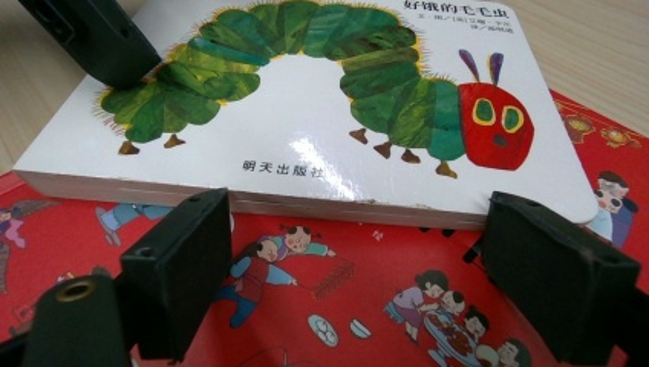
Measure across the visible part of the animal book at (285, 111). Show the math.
Physical size ≈ 16.0 cm
Endpoints: (61, 107), (558, 117)
Size in pixels = sqrt((558 - 61)^2 + (117 - 107)^2) = 497 px
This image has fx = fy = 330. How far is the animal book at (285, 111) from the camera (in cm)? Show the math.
Distance = focal length * physical size / size in pixels = 330 * 16.0 / 497 = 10.6 cm
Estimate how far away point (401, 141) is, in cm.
10.9
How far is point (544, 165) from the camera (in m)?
0.097
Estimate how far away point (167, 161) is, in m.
0.093
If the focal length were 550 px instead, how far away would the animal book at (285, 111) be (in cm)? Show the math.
Distance = focal length * physical size / size in pixels = 550 * 16.0 / 497 = 17.7 cm
